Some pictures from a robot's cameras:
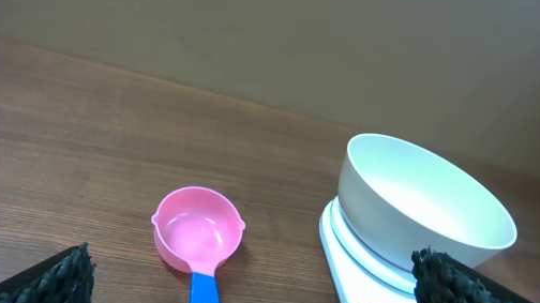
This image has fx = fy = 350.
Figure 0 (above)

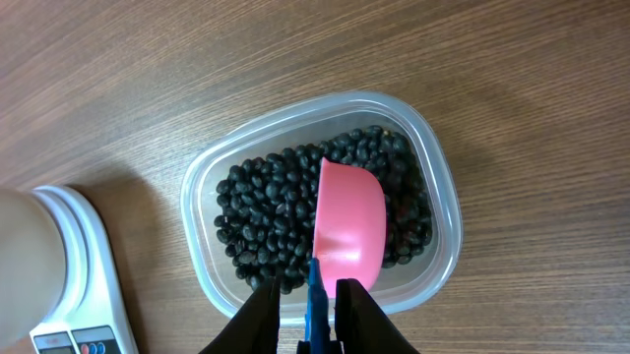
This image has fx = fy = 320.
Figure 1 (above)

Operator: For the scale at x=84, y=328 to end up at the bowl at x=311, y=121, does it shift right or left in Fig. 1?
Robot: Right.
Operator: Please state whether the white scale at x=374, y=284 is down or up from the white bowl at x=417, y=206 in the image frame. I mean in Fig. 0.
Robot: Down.
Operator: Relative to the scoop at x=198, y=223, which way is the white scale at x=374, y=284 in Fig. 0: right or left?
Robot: Right.
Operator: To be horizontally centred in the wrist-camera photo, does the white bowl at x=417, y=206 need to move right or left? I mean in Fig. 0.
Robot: Left.
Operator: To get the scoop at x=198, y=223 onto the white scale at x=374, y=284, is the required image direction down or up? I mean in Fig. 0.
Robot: Down.
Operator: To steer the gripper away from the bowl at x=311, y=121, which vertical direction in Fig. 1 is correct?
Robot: Down.
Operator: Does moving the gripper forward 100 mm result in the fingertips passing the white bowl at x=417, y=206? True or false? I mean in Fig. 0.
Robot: False.
